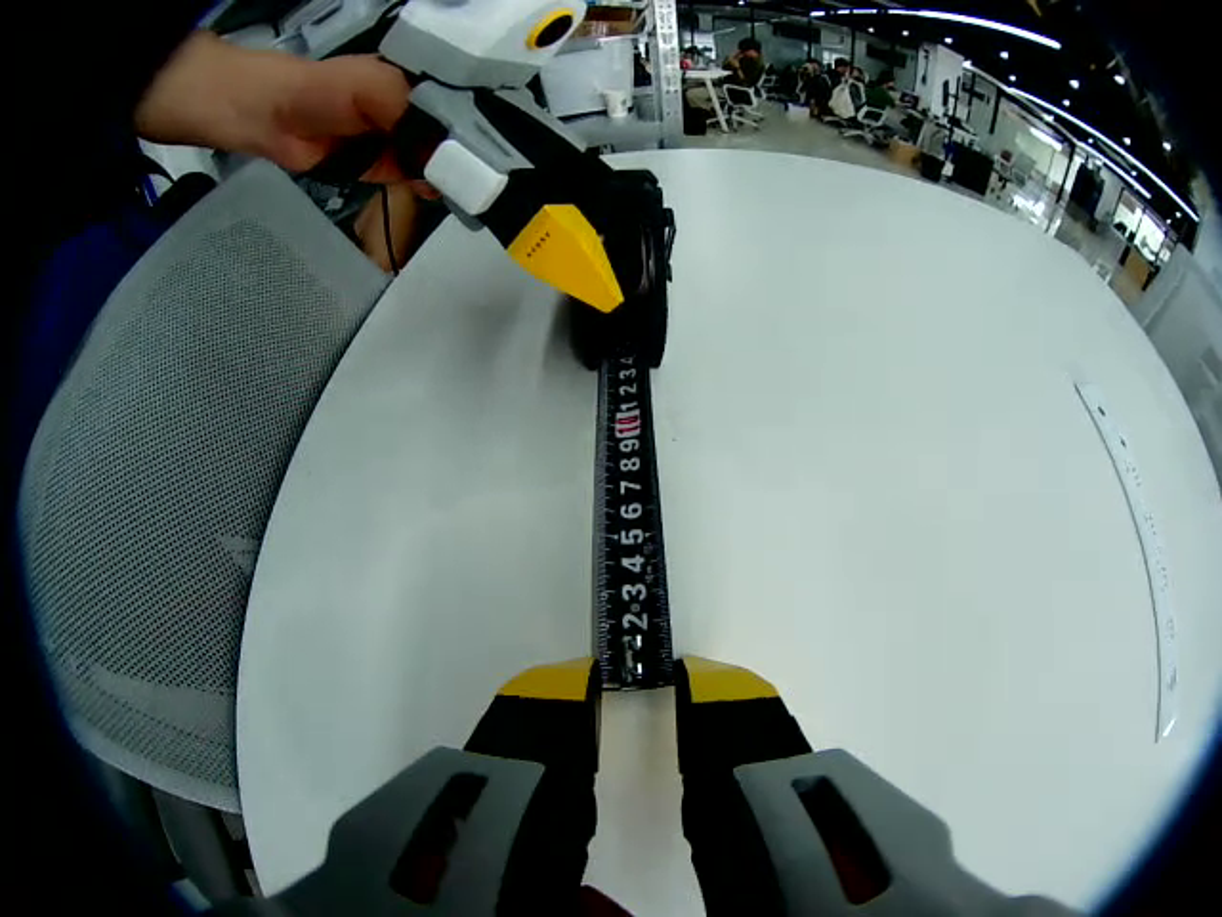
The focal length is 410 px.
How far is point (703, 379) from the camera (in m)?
0.189
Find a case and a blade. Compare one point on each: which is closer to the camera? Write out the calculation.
Case: pixel (627, 270), depth ≈ 15.5 cm
Blade: pixel (631, 554), depth ≈ 13.3 cm
Compare the depths: 13.3 < 15.5
Closer: blade
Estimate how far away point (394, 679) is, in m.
0.129
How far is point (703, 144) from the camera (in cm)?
278.1
